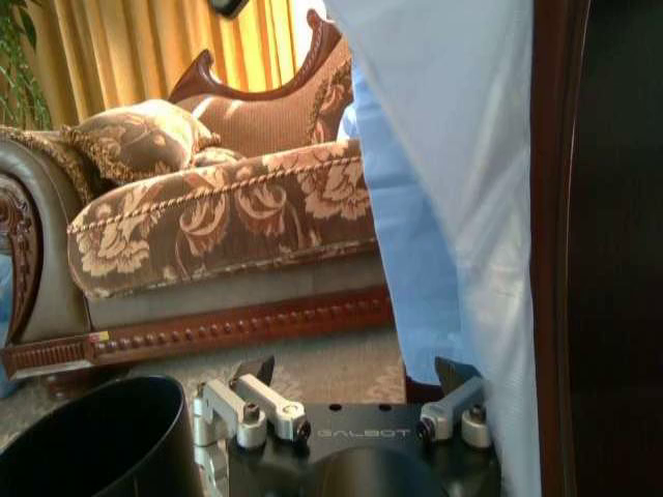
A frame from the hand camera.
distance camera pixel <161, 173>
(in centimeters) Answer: 106.3 centimeters
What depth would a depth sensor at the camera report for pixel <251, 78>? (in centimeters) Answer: 238.0 centimeters
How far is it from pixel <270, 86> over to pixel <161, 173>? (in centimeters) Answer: 147.5 centimeters
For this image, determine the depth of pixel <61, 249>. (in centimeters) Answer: 94.0 centimeters
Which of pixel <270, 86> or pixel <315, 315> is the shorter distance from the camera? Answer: Pixel <315, 315>
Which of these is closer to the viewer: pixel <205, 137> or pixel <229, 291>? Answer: Pixel <229, 291>
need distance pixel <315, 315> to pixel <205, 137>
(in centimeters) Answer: 98.3 centimeters
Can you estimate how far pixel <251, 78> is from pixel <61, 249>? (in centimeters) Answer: 172.3 centimeters
